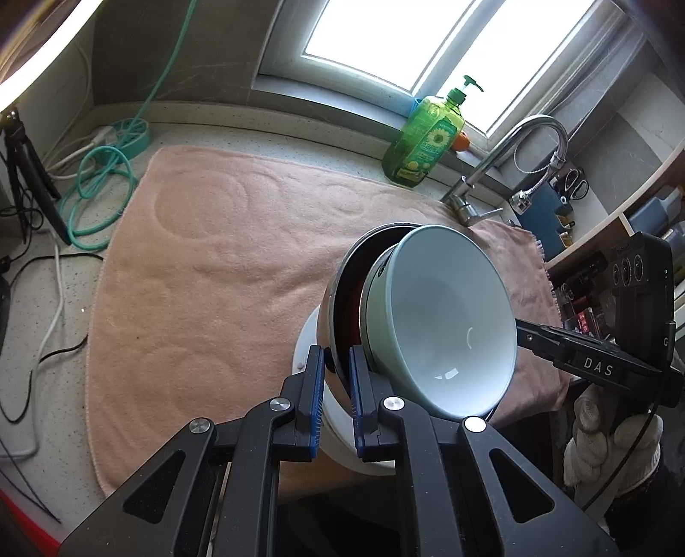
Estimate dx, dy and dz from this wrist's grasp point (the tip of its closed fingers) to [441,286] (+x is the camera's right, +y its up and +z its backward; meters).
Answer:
(0.059, 0.033, -0.013)

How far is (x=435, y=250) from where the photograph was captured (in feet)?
0.45

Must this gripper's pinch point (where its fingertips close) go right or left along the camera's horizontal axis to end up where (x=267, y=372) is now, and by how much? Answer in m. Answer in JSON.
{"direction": "left", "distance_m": 0.060}

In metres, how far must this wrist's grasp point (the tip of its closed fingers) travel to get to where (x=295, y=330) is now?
0.12

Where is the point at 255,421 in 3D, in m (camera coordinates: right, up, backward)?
(-0.025, -0.042, -0.069)

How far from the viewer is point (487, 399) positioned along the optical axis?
0.377 feet

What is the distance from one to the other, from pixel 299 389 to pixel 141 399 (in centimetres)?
17.2

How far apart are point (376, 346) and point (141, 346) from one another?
0.651 ft

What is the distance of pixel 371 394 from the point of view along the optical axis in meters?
0.09

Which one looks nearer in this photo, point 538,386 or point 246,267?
point 246,267

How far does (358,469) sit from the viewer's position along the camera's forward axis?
17.6 centimetres

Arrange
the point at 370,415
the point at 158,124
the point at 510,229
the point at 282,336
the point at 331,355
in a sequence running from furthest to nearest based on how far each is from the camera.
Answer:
the point at 510,229
the point at 158,124
the point at 282,336
the point at 331,355
the point at 370,415

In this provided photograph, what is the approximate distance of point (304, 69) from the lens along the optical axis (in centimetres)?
40.7

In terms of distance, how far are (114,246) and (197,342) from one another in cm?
13.5

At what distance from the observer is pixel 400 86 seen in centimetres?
48.3

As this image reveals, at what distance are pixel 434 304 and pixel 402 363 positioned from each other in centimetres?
5.3

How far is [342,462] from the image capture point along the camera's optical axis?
0.573ft

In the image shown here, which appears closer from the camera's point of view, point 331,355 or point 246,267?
point 331,355

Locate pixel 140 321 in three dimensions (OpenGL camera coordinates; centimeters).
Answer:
(-17.4, -3.3, -18.4)

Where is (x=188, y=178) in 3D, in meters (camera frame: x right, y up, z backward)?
(-0.185, 0.131, -0.270)

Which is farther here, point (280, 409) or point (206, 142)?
point (206, 142)

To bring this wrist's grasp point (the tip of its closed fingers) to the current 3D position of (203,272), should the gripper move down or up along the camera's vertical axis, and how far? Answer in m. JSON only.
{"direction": "up", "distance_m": 0.046}

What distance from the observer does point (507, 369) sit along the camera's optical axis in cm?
13.0

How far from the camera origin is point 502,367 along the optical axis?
0.431ft

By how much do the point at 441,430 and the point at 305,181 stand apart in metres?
0.34

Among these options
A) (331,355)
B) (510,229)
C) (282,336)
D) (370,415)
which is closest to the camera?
(370,415)

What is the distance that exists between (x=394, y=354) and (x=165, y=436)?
193mm
